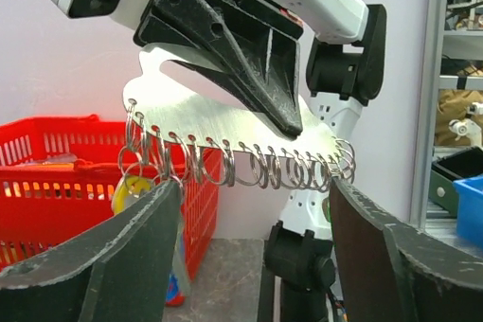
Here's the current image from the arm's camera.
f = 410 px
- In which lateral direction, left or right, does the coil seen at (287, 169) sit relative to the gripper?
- Should be right.
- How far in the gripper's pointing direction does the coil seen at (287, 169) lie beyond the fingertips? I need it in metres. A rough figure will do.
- It's 0.06 metres.
